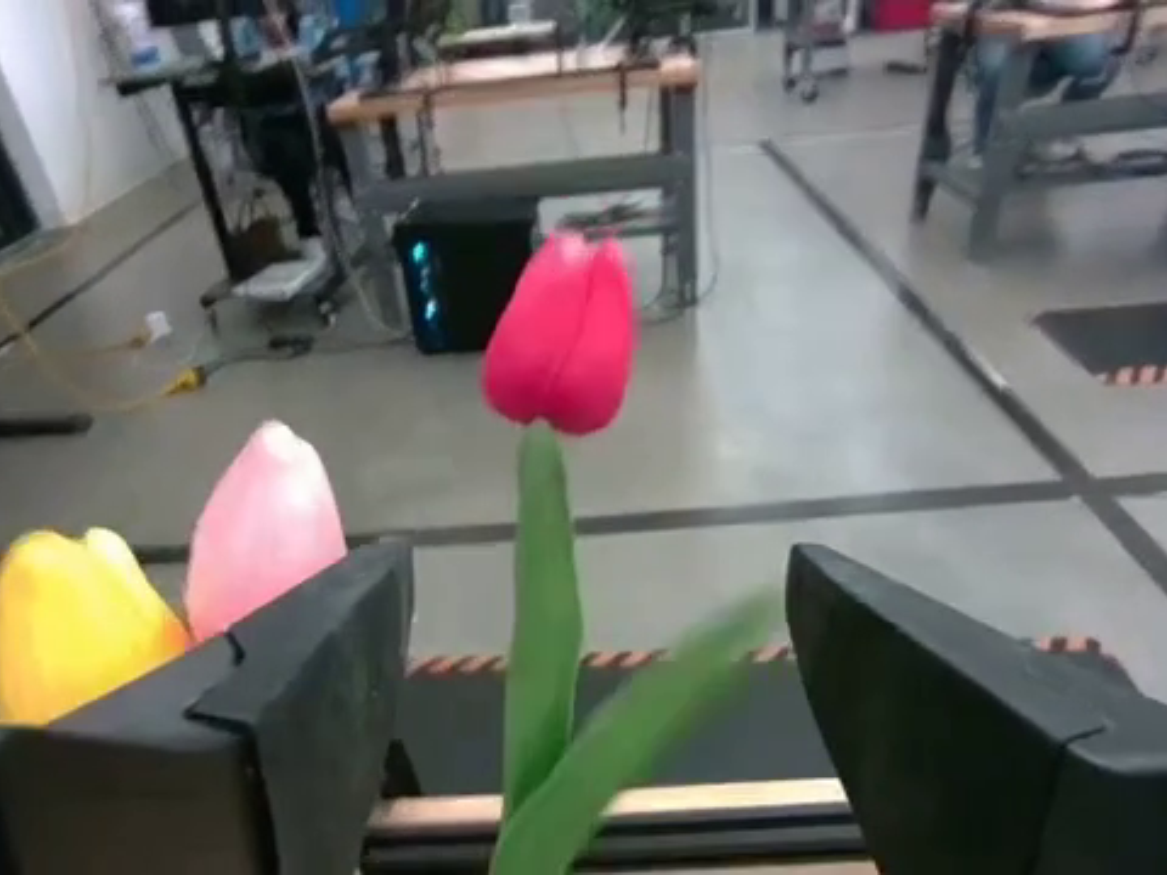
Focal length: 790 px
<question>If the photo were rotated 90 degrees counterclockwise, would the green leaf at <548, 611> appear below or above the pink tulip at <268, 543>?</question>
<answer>above</answer>
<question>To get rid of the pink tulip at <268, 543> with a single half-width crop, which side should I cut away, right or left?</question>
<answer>left</answer>
